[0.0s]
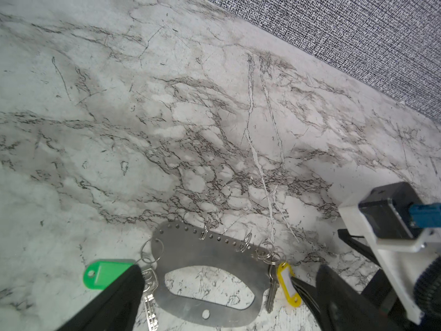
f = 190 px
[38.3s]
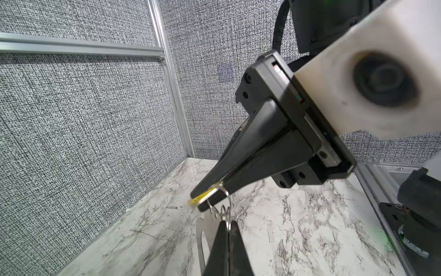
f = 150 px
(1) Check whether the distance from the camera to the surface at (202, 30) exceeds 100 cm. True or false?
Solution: False.
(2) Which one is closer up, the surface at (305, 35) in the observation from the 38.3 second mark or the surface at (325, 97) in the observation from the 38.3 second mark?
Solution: The surface at (325, 97) in the observation from the 38.3 second mark.
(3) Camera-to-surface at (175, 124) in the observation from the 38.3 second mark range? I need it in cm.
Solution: Approximately 78.2 cm.
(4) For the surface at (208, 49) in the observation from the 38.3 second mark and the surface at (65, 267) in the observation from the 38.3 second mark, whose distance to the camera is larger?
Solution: The surface at (208, 49) in the observation from the 38.3 second mark.
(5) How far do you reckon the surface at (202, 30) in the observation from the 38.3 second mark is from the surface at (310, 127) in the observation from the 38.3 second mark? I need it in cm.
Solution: Approximately 65.0 cm.
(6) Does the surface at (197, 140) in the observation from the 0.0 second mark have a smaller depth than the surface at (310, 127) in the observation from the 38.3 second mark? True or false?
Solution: False.
